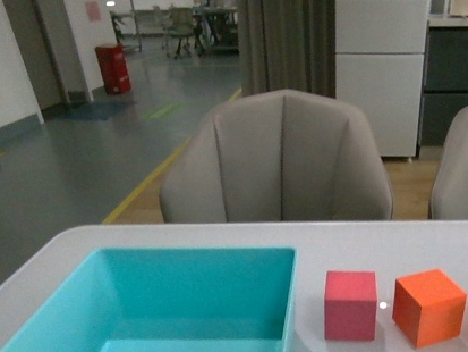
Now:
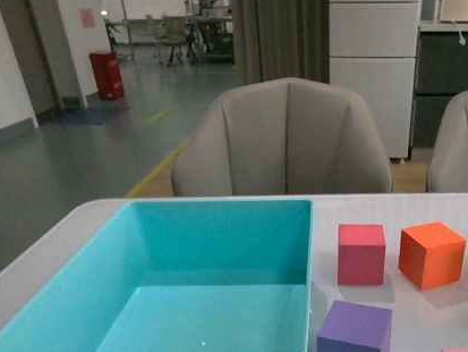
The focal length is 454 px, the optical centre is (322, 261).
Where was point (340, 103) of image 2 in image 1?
[338, 119]
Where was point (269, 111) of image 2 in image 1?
[263, 126]
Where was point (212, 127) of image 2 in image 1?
[203, 144]
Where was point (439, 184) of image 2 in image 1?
[442, 206]
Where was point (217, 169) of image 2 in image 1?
[207, 189]
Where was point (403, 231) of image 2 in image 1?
[398, 281]
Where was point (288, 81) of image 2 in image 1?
[284, 93]
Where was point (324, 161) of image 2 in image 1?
[321, 180]
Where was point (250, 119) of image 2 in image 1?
[244, 135]
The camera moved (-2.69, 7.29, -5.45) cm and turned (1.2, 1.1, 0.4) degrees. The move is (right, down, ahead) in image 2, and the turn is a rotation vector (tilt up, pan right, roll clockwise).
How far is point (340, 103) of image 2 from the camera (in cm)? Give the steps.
Same point in image 1: (338, 119)
Lens distortion: small
Corrected for the turn = (338, 119) rotated by (-1.2, -1.1, -0.4) degrees = (328, 129)
Shift in y = 129 - 103 = 26 px
Pixels from centre = 129 - 261 = -132 px
Depth = (focal length * move down - pixels from centre * move ahead) / shift = (454 * 7.29 - (-132) * (-5.45)) / 26 = (3309.66 - 719.4) / 26 = 2590.26 / 26 = 99.6 cm
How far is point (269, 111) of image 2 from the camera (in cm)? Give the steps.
Same point in image 1: (263, 126)
Lens distortion: small
Corrected for the turn = (263, 126) rotated by (-1.2, -1.1, -0.4) degrees = (254, 136)
Shift in y = 136 - 111 = 25 px
Pixels from centre = 136 - 261 = -125 px
Depth = (focal length * move down - pixels from centre * move ahead) / shift = (454 * 7.29 - (-125) * (-5.45)) / 25 = (3309.66 - 681.25) / 25 = 2628.41 / 25 = 105.1 cm
